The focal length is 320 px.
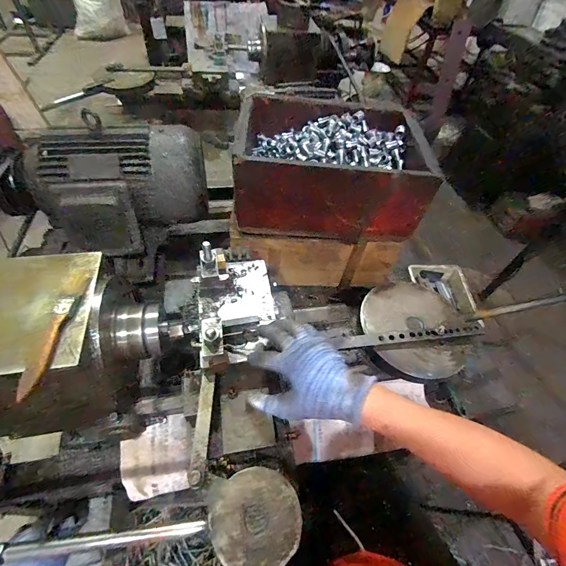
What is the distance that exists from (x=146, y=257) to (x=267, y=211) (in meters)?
0.29

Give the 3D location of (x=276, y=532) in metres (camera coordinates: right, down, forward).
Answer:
(-0.007, 0.272, 0.353)

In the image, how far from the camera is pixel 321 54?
43.04 inches

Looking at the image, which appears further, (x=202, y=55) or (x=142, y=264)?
(x=202, y=55)

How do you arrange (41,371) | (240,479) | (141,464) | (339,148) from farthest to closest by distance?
(339,148), (141,464), (240,479), (41,371)

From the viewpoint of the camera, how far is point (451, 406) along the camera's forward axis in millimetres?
620

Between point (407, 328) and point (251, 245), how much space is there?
1.093 feet

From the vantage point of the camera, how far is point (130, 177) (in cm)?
57.2

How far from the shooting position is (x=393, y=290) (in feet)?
1.92

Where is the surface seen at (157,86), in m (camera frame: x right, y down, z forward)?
(-0.444, -0.694, 1.145)

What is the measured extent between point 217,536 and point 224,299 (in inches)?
11.44

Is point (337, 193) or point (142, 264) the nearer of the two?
point (337, 193)

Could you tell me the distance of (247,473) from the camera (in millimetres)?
381

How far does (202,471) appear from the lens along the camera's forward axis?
1.237 ft

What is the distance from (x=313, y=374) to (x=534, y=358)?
668 millimetres

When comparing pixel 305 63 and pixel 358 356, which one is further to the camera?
pixel 305 63

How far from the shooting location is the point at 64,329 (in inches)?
13.53

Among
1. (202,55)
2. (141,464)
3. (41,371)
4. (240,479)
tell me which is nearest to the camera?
(41,371)

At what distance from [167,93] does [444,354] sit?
4.003 feet

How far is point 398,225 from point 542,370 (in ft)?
1.64

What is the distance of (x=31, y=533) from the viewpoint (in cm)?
44.0

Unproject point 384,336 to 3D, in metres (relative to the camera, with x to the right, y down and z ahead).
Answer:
(0.166, 0.087, 0.530)

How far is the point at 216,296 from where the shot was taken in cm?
50.2
